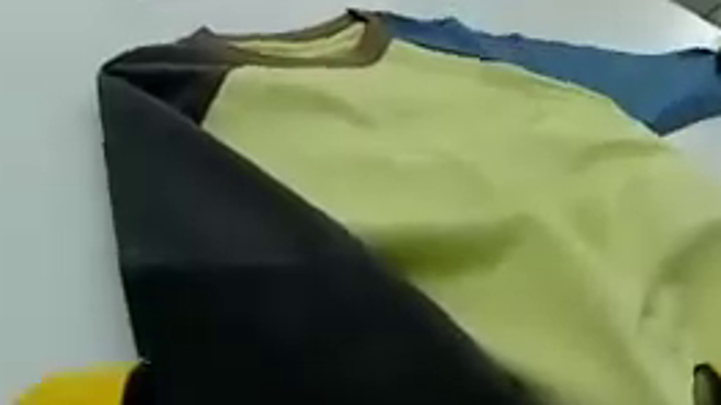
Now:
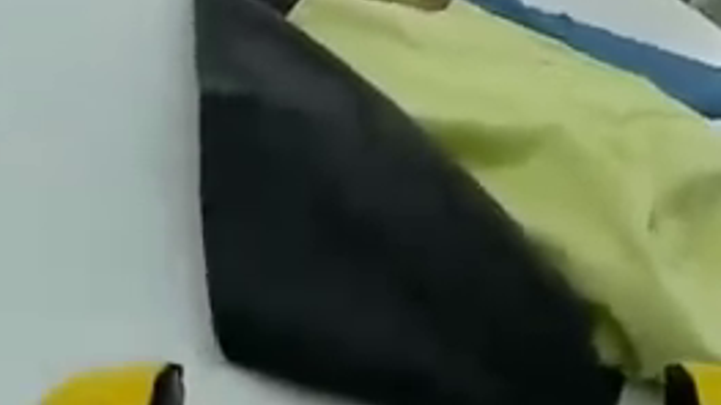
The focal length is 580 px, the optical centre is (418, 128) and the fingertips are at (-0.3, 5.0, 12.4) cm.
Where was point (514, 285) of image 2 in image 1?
out of view
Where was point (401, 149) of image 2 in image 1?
[351, 284]
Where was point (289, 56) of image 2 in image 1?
[209, 180]
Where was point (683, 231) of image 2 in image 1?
[677, 297]
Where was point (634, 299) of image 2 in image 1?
out of view
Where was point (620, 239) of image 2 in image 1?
[611, 346]
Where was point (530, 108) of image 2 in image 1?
[485, 172]
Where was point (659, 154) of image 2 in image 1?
[638, 214]
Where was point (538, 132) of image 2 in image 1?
[503, 226]
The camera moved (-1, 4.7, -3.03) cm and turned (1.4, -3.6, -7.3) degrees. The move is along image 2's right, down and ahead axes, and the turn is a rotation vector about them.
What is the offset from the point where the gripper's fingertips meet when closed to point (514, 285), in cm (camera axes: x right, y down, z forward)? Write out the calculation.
In image 1: out of view, so can't triangulate
Depth: about 17.9 cm
Right of the camera: about 3.0 cm
Down from the camera: about 5.1 cm
From the fingertips = (right, down, depth) - fingertips = (3.0, 5.1, 17.9) - (-0.3, 5.0, 12.4) = (3.3, 0.1, 5.5) cm
Between the fingers? no
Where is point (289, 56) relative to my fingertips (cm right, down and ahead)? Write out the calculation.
In image 1: (209, 180)
Lens distortion: small
With the camera's turn undone = (209, 180) rotated by (-1.4, 3.6, 7.3) degrees = (243, 169)
Parallax in y = 169 - 56 = 113 px
Pixels from centre = 169 - 128 = 41 px
Depth = (focal length * move down - pixels from centre * move ahead) / parallax = (580 * 4.7 - 41 * (-3.03)) / 113 = (2726 - (-124.23)) / 113 = 2850.23 / 113 = 25.2 cm
Right of the camera: about -5.8 cm
Down from the camera: about -3.2 cm
From the fingertips = (right, down, depth) - fingertips = (-5.8, -3.2, 25.2) - (-0.3, 5.0, 12.4) = (-5.5, -8.2, 12.8) cm
Between the fingers? no
